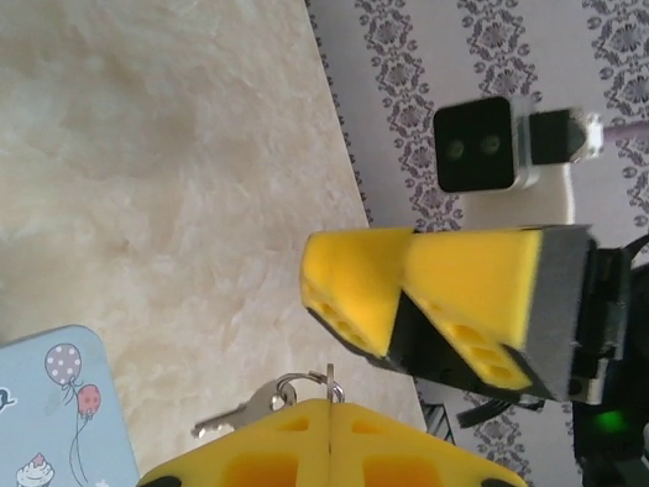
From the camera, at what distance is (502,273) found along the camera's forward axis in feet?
0.442

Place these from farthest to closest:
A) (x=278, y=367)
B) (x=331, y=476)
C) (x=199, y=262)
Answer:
(x=278, y=367)
(x=199, y=262)
(x=331, y=476)

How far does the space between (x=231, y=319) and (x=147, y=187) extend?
0.124 metres

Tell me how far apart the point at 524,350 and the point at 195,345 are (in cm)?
27.9

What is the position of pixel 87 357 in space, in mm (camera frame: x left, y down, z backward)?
(104, 50, -211)

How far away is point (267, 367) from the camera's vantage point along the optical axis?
1.393 ft

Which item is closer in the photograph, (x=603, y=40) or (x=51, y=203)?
(x=51, y=203)

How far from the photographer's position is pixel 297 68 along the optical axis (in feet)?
1.908

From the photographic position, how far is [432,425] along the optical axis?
704mm

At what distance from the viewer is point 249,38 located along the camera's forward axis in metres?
0.508

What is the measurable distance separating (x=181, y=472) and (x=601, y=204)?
645 mm

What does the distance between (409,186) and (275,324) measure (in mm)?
347

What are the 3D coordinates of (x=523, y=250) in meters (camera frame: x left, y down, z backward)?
(-0.056, 0.002, -0.135)

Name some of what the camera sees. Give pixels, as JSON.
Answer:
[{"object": "thin metal ring", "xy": [299, 381]}]

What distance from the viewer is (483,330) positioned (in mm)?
135

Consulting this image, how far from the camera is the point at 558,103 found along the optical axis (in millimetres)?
595

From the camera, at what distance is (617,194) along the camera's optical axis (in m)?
0.583

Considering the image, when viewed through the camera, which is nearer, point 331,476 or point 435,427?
point 331,476
